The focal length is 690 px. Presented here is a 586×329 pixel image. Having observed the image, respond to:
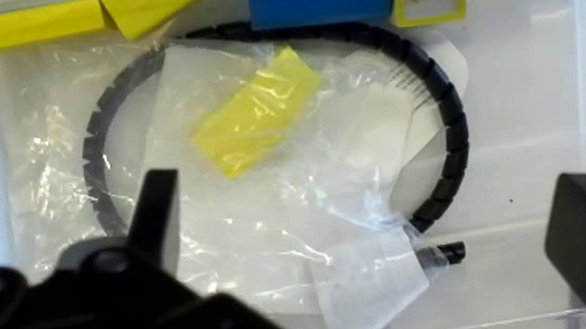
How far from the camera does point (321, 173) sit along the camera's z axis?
1.136 feet

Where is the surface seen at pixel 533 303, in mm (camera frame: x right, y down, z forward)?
(127, 73, 385)

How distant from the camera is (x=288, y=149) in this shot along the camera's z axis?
0.340 m

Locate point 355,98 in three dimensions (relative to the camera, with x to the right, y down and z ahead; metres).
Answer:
(0.030, -0.032, 0.337)

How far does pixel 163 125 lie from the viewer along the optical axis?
13.22 inches

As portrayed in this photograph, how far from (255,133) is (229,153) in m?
0.016

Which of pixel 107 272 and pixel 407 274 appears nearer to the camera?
pixel 107 272

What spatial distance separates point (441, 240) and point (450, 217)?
1.3cm

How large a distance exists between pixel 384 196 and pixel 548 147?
0.086 m

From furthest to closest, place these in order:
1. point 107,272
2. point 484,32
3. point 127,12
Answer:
point 484,32
point 127,12
point 107,272

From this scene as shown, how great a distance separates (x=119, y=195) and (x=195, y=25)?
9.5cm

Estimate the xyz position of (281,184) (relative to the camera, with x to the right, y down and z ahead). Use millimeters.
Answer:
(-6, 10, 346)

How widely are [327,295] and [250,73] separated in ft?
0.386

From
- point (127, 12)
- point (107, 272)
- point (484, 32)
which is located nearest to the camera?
point (107, 272)

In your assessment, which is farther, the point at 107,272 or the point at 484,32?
the point at 484,32

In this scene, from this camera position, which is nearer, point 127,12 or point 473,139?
point 127,12

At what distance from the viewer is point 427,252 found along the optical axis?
0.368 m

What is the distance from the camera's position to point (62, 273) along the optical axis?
0.118 metres

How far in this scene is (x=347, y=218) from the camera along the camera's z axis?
0.351 metres

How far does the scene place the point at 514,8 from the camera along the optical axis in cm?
33.5

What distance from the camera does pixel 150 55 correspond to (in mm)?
325

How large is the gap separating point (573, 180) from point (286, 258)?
212mm

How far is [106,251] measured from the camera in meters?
0.115
